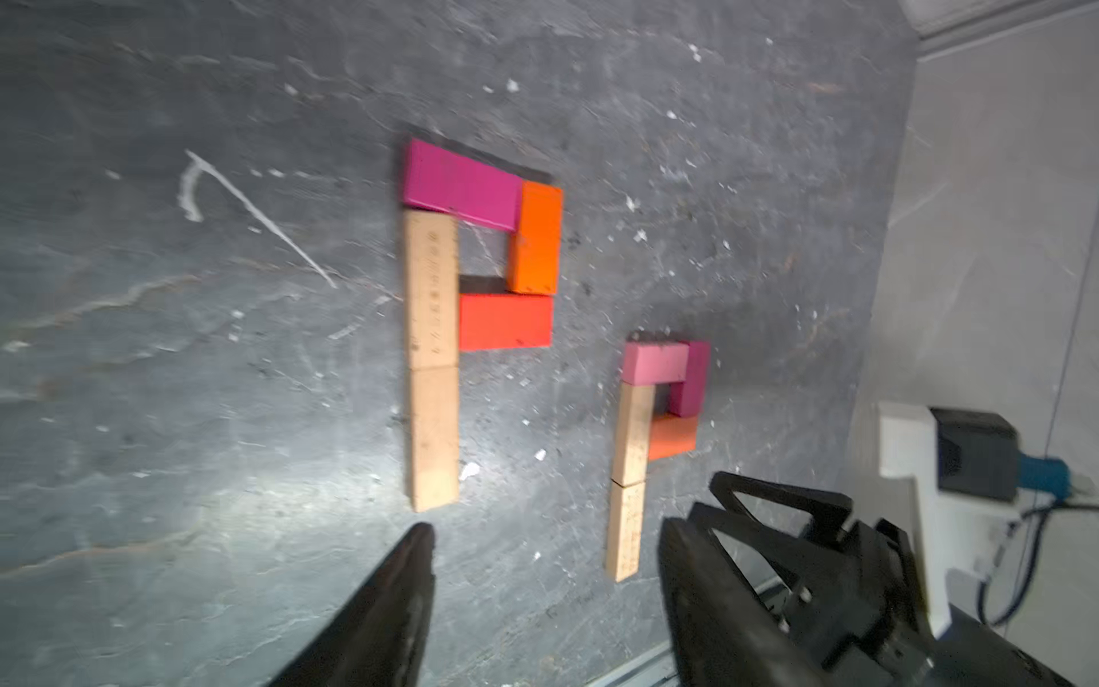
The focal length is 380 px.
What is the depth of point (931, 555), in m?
0.173
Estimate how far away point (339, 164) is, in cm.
17.9
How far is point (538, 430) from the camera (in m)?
0.264
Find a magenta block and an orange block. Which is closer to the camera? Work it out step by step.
Magenta block: pixel (688, 392), depth: about 32.7 cm
Orange block: pixel (536, 239), depth: about 22.5 cm
Compare the depths: 22.5 < 32.7
Answer: orange block
